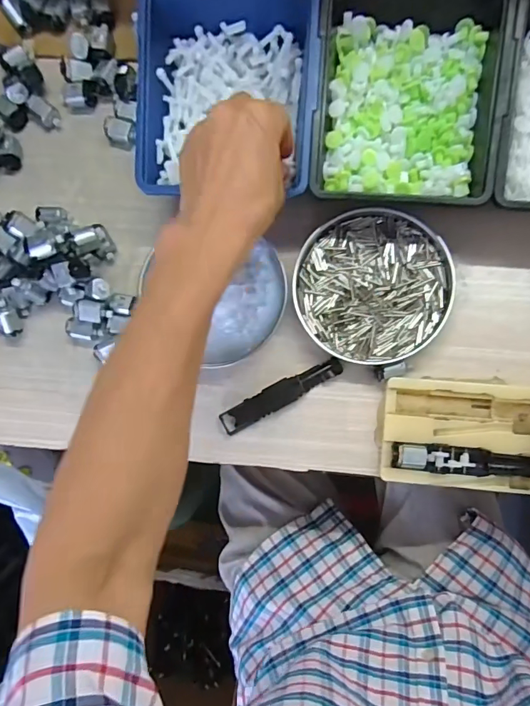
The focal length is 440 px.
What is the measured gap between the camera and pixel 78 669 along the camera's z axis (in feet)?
0.626

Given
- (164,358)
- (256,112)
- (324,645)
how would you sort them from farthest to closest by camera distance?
(324,645)
(256,112)
(164,358)

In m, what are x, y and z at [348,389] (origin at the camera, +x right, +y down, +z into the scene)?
(0.078, 0.037, 0.390)

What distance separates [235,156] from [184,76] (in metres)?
0.182

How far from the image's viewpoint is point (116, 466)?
9.32 inches

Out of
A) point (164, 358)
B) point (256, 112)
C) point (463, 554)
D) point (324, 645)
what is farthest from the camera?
point (463, 554)

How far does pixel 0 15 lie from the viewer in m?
0.495

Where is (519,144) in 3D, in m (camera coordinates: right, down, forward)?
(0.204, -0.161, 0.357)

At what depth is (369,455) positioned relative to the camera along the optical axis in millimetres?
378

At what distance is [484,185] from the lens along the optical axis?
1.148ft

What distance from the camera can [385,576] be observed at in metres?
0.440

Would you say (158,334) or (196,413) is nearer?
(158,334)

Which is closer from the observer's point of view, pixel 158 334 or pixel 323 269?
pixel 158 334

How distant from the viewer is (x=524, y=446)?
1.120ft

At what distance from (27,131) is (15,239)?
126 millimetres

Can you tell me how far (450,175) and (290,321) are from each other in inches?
7.08

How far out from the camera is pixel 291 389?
0.397 meters

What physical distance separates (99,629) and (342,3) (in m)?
0.469

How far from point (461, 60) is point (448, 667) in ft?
1.660

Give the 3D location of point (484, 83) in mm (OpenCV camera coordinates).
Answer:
(180, -212, 372)

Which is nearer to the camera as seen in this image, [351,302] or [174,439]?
[174,439]

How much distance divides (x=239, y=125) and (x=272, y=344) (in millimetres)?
176

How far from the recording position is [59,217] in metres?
0.451
